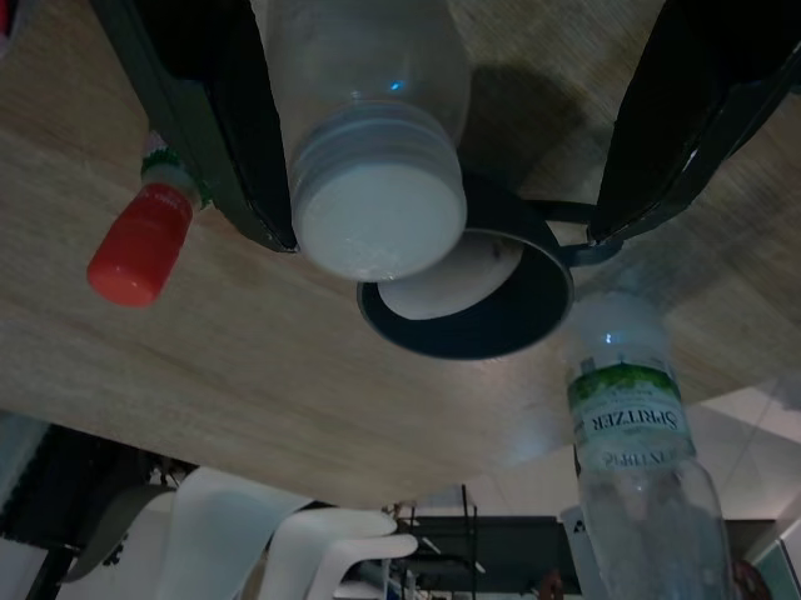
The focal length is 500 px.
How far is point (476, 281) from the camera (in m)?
0.239
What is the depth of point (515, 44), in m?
0.195
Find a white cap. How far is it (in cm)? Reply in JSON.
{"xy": [379, 206], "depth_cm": 10.3}
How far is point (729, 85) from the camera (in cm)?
6.4
